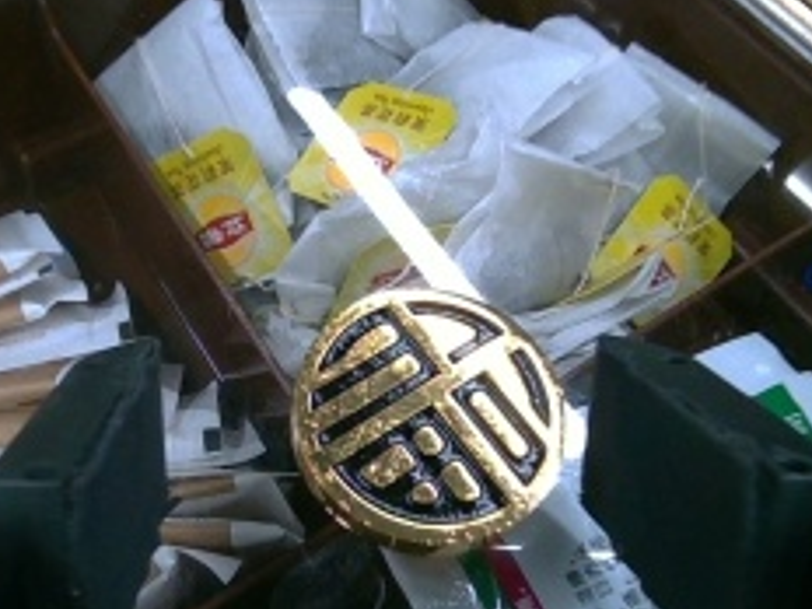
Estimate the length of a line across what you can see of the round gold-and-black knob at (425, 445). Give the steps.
Real span ≈ 3.3 cm
Edge pixels: (417, 548), (438, 293)
Span in the image = √((438 − 417)² + (548 − 293)²) = 256 px
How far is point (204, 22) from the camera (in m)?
0.165
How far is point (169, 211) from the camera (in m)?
0.139
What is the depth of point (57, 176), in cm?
18.8
